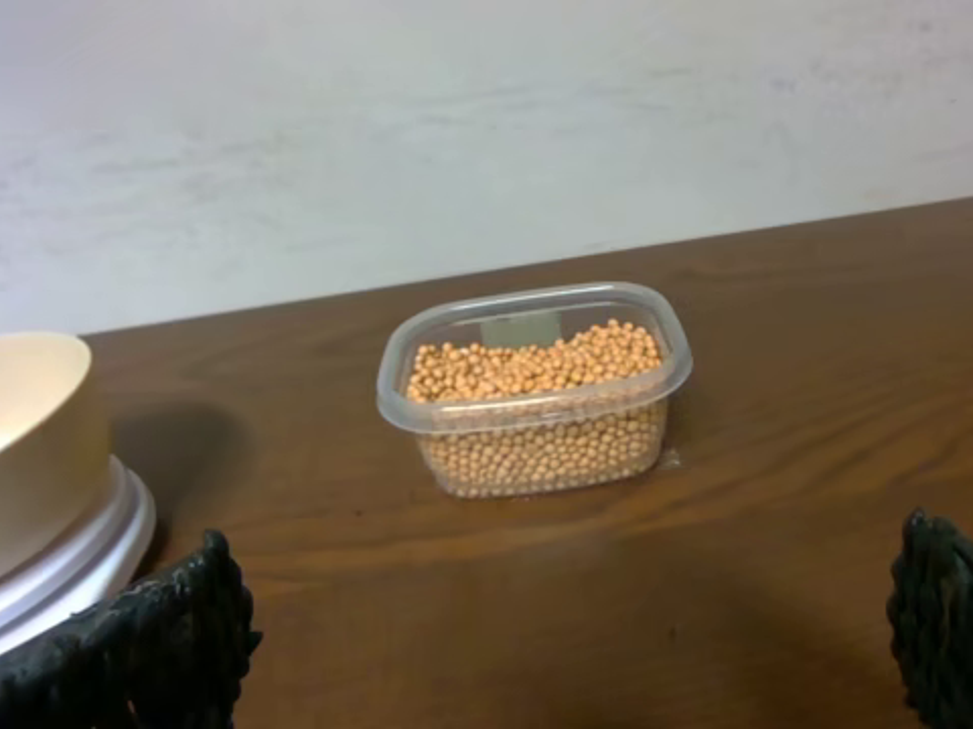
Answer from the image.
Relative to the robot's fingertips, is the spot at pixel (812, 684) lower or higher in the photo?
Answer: lower
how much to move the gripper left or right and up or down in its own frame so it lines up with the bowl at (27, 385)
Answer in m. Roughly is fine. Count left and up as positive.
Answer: 0.29, -0.09
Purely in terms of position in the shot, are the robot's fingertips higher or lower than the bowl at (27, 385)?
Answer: lower
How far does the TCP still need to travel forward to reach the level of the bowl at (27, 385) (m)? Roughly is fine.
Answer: 0.25
